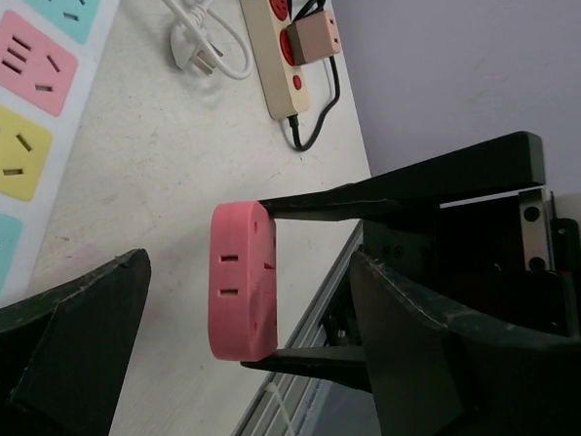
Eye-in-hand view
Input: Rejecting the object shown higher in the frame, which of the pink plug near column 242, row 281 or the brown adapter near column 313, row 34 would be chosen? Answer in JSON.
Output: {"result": "the pink plug"}
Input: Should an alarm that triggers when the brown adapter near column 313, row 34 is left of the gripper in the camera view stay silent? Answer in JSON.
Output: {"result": "yes"}
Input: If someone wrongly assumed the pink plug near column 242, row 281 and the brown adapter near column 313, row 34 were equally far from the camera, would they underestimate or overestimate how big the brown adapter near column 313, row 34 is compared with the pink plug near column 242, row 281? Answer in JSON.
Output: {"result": "underestimate"}
